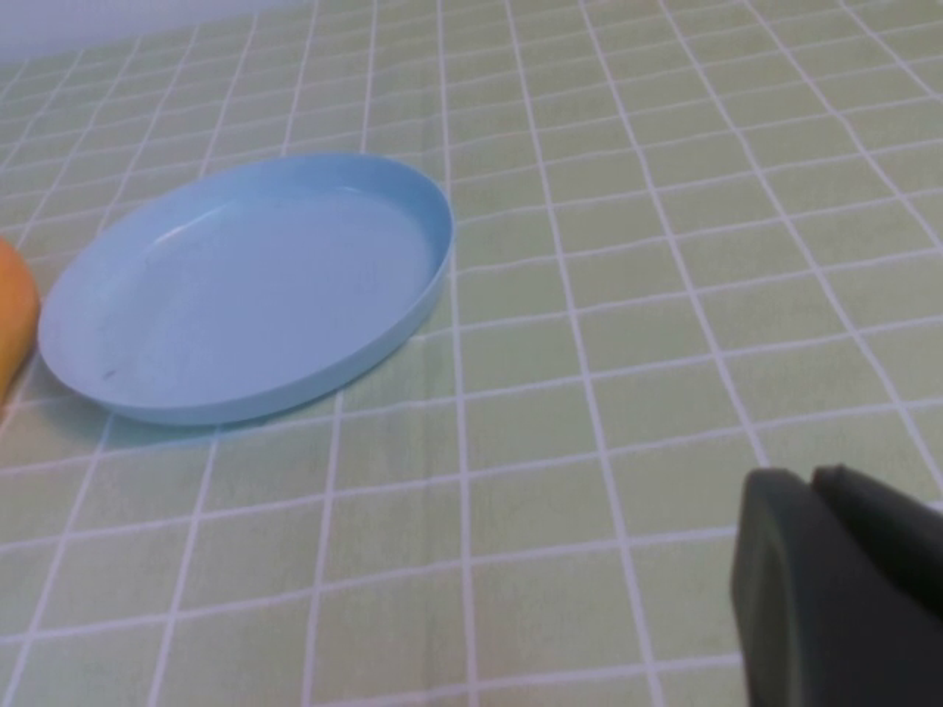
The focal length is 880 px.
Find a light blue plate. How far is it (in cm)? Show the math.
Position in the image: (249, 280)
Edges: (43, 361), (453, 224)
Apparent size = √((453 − 43)² + (361 − 224)²) = 432 px
Physical size ≈ 18.0 cm
Depth = focal length × physical size / apparent size = 880 × 18.0 / 432 = 36.7 cm
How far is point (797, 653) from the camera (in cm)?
7.6
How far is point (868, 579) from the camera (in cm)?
8.6
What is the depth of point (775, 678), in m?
0.103
